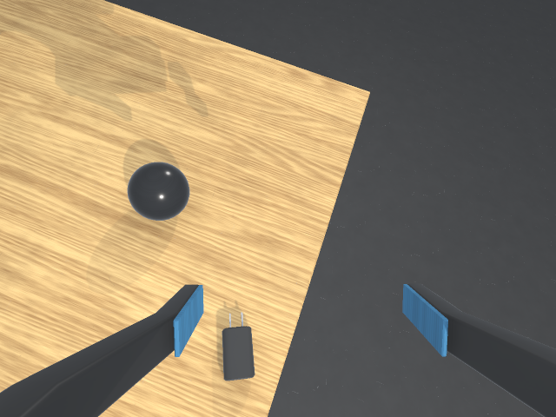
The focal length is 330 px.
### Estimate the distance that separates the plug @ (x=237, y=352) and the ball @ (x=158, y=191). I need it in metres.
0.187 m

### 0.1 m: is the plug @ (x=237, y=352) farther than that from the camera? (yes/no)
yes

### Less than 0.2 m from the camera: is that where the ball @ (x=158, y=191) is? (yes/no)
no

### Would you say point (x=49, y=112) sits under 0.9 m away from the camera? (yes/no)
yes

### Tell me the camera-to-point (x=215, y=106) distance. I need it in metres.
0.525 m

